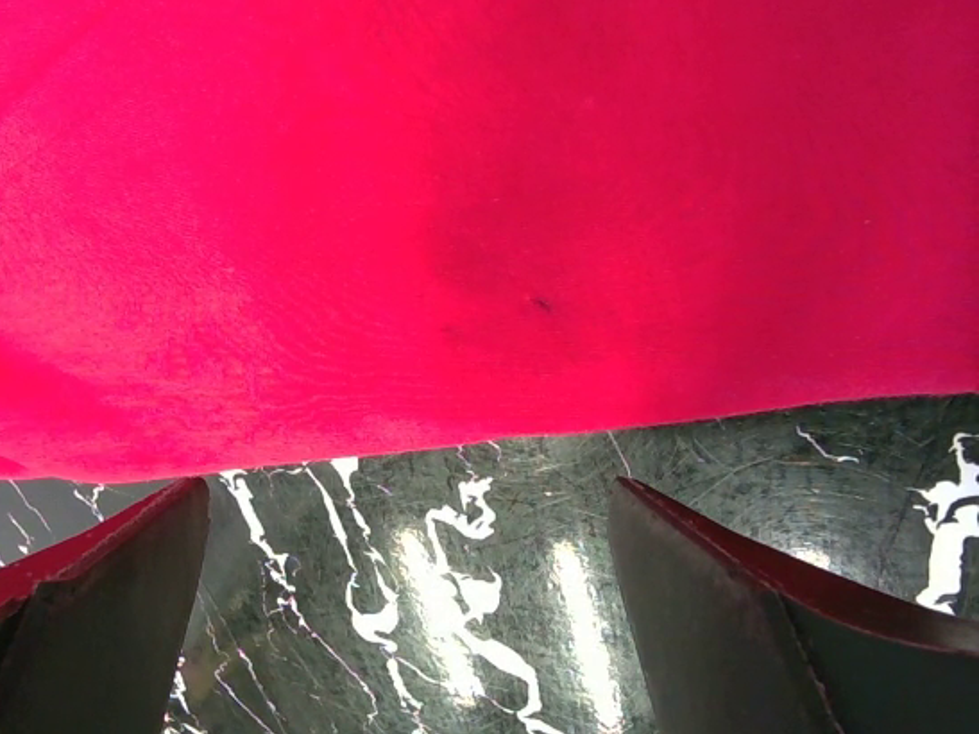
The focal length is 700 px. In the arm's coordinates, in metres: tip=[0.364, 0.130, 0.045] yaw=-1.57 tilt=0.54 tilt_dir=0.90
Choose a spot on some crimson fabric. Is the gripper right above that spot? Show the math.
Crimson fabric: at (178, 219)
Where the gripper would land: (455, 425)
Error right in the image ≈ -0.069 m
Error up in the image ≈ 0.046 m
Image right, in the arm's axes = (cos(yaw), sin(yaw)) = (cos(-1.57), sin(-1.57)) = (0.001, -1.000)
Image up, in the arm's axes = (-sin(yaw), cos(yaw)) = (1.000, 0.001)
Move = error right × image right + error up × image up = -0.069 × (0.001, -1.000) + 0.046 × (1.000, 0.001) = (0.046, 0.069) m
Target = tip + move = (0.364, 0.130) + (0.046, 0.069) = (0.410, 0.199) m
Length of the move = √(0.046² + 0.069²) = 0.083 m
Lined up (within 0.02 m)? 0.083 ≥ 0.02, so no
